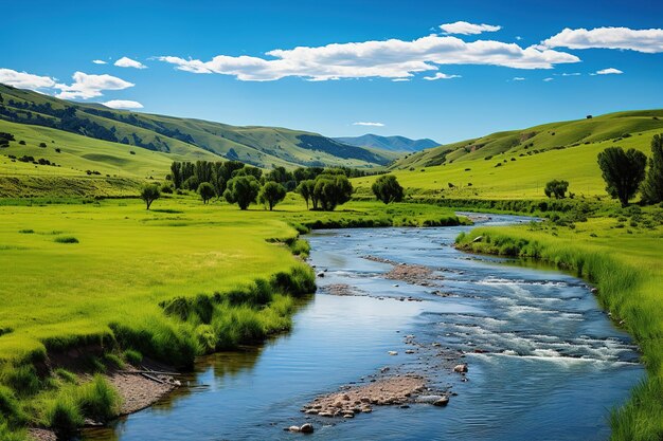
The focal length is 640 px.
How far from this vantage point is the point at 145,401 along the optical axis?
24.0m

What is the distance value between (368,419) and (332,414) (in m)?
1.30

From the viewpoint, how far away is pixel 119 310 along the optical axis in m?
29.2

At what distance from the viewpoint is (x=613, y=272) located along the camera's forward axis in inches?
1815

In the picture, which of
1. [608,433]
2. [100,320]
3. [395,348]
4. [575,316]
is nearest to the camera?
[608,433]

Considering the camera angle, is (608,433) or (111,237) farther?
(111,237)

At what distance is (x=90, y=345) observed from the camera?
2497 cm

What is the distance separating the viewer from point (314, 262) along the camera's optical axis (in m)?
66.4

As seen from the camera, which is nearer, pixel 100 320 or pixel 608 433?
pixel 608 433

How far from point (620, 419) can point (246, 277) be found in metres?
26.3

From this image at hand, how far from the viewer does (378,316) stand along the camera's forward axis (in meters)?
40.5

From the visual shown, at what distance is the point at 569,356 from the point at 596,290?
1916cm

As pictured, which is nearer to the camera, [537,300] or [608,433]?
[608,433]

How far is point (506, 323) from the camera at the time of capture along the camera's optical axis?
3831 centimetres

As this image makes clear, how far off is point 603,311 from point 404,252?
39.5m

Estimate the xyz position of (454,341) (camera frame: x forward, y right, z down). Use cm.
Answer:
(3428, 657, 643)

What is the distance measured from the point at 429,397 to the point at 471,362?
18.8 feet

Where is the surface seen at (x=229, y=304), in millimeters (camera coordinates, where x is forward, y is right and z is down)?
(35750, -5674, 4645)

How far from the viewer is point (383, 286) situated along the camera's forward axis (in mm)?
52938

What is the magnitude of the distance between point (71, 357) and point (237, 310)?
1202 cm

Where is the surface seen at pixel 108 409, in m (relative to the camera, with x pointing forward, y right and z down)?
(22.23, -7.70, 6.55)

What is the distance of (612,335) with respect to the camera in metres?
34.4

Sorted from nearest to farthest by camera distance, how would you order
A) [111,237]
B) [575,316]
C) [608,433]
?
1. [608,433]
2. [575,316]
3. [111,237]
